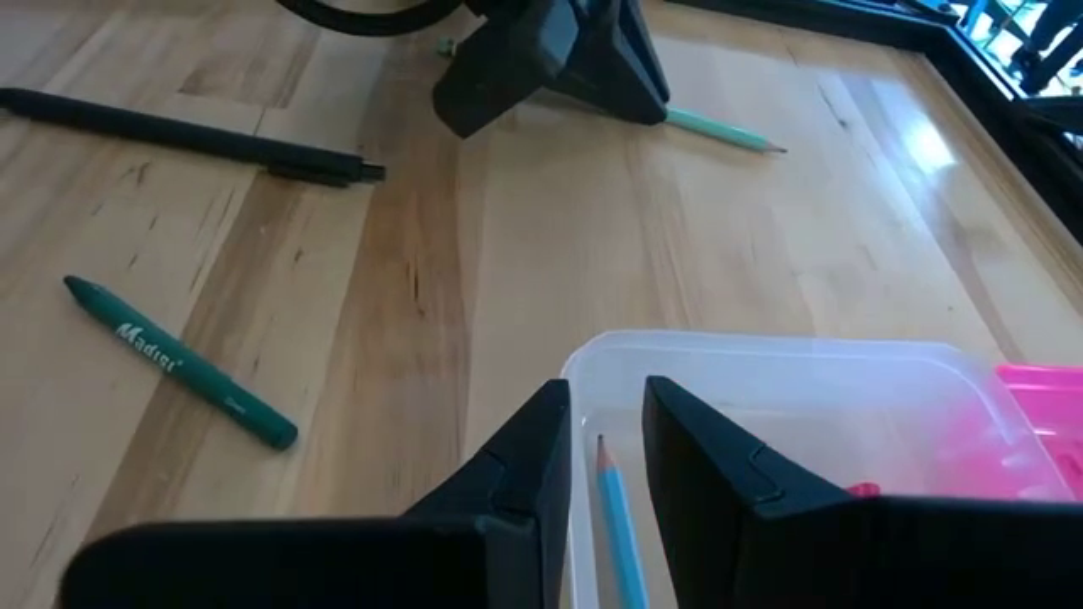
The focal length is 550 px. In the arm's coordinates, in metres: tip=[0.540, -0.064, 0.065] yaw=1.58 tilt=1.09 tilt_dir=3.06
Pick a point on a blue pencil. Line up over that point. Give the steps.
Blue pencil: pixel (616, 518)
Where the gripper would land: (551, 513)
Gap right in the image ≈ 0.017 m
Gap up in the image ≈ -0.001 m
Image right, in the arm's axes = (cos(yaw), sin(yaw)) = (cos(1.58), sin(1.58)) = (-0.009, 1.000)
Image up, in the arm's axes = (-sin(yaw), cos(yaw)) = (-1.000, -0.009)
Move = gap right · image right + gap up · image up = 0.017 · (-0.009, 1.000) + (-0.001) · (-1.000, -0.009) = (0.001, 0.017) m
Target = tip + move = (0.540, -0.064) + (0.001, 0.017) = (0.541, -0.047) m
Distance to move = √(0.001² + 0.017²) = 0.017 m
Already lined up (within 0.02 m)? 0.017 < 0.02, so yes
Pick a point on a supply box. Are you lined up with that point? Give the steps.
Supply box: pixel (797, 422)
Where the gripper would land: (551, 513)
Gap right in the image ≈ 0.079 m
Gap up in the image ≈ 0.032 m
Image right, in the arm's axes = (cos(yaw), sin(yaw)) = (cos(1.58), sin(1.58)) = (-0.009, 1.000)
Image up, in the arm's axes = (-sin(yaw), cos(yaw)) = (-1.000, -0.009)
Move = gap right · image right + gap up · image up = 0.079 · (-0.009, 1.000) + 0.032 · (-1.000, -0.009) = (-0.033, 0.079) m
Target = tip + move = (0.540, -0.064) + (-0.033, 0.079) = (0.507, 0.015) m
Distance to move = √((-0.033)² + 0.079²) = 0.086 m
Lined up (within 0.02 m)? 0.086 ≥ 0.02, so no
